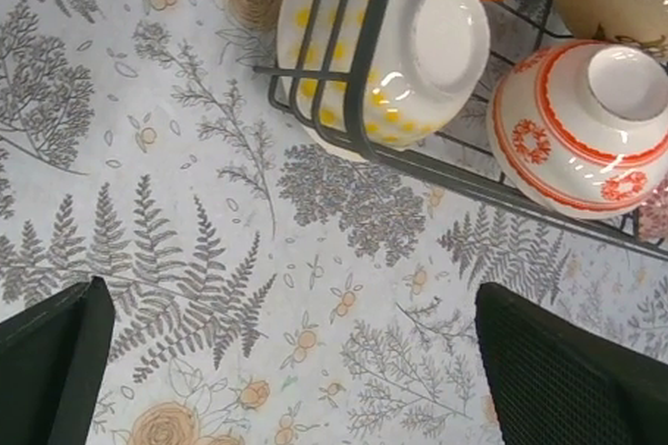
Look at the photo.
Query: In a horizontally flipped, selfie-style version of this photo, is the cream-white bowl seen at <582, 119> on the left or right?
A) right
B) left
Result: B
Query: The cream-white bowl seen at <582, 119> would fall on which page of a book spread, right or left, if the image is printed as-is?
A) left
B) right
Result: B
